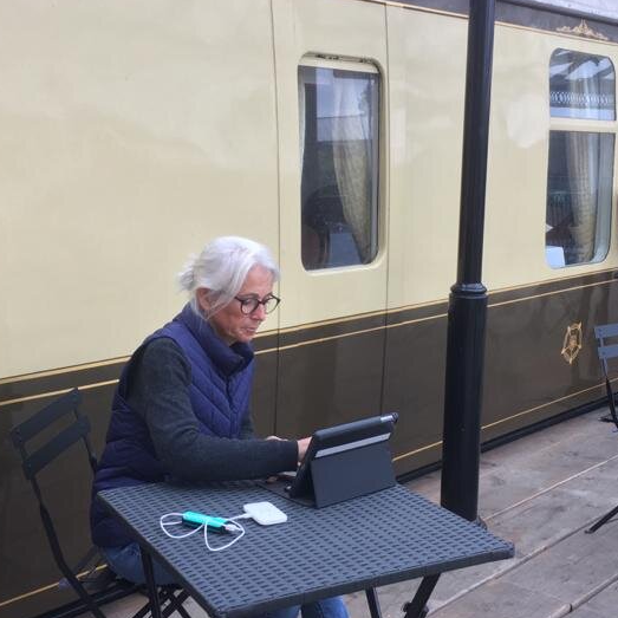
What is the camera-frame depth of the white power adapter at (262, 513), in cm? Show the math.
Edges: (244, 516), (285, 512)
Physical size across the line of sight: about 9.8 cm
Apparent size = sqrt((285 - 244)^2 + (516 - 512)^2) = 41 px
Focal length: about 960 px
Distance from the camera = focal length * physical size / apparent size = 960 * 9.8 / 41 = 229.5 cm
